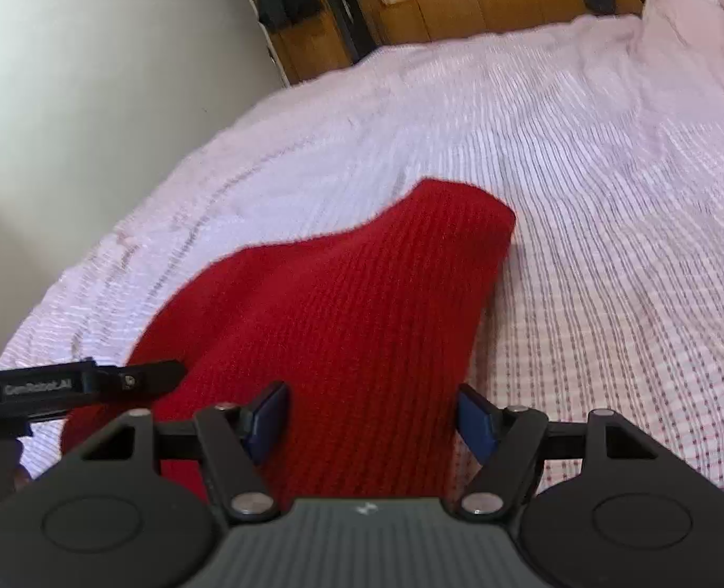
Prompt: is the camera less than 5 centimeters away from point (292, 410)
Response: No.

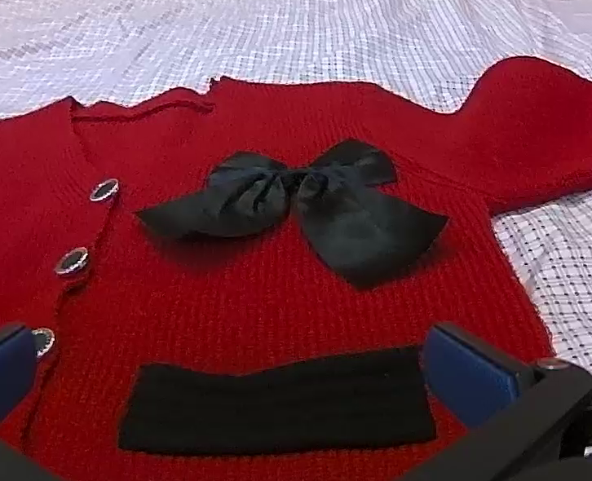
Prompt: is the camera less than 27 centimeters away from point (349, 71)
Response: No.

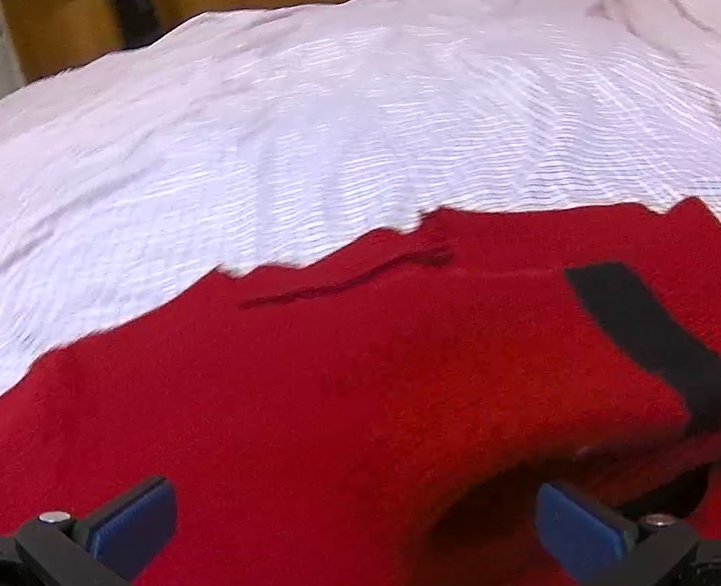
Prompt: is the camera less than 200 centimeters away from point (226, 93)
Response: Yes.

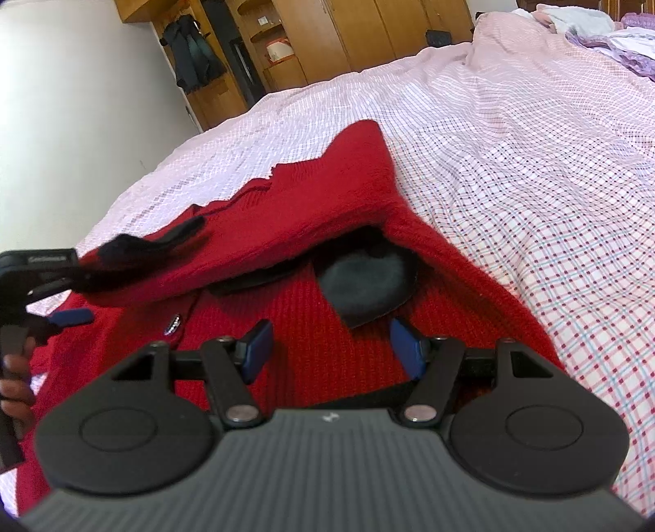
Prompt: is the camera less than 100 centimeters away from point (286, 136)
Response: Yes.

